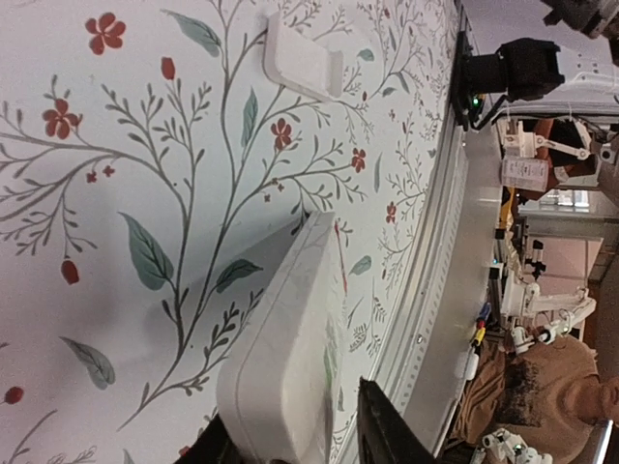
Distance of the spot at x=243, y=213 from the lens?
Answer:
The camera is 14.6 centimeters from the spot at x=243, y=213.
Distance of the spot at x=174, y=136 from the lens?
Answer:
The camera is 11.7 centimeters from the spot at x=174, y=136.
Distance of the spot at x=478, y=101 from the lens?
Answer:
The camera is 46.3 centimeters from the spot at x=478, y=101.
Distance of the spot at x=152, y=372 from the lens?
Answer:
The camera is 11.3 centimeters from the spot at x=152, y=372.
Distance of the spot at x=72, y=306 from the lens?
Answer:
The camera is 8.9 centimeters from the spot at x=72, y=306.
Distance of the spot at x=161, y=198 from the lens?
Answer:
The camera is 11.5 centimeters from the spot at x=161, y=198.
